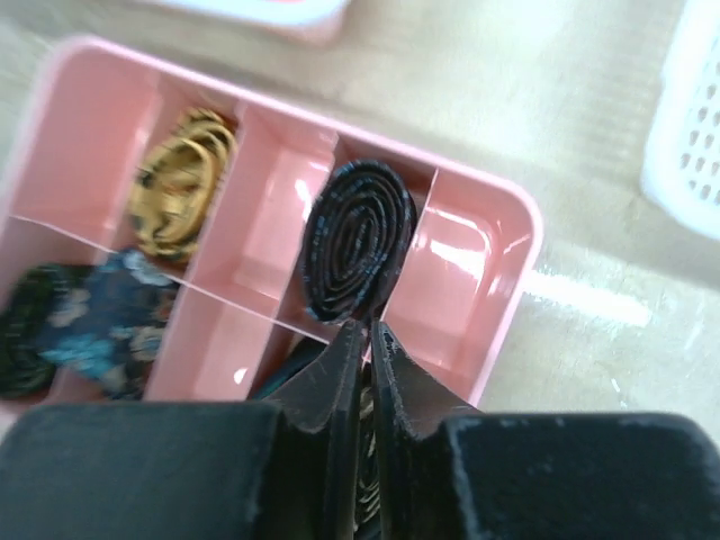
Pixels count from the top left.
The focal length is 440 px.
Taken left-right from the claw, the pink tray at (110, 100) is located 177 mm to the left.
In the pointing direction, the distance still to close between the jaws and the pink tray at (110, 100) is 205 mm.
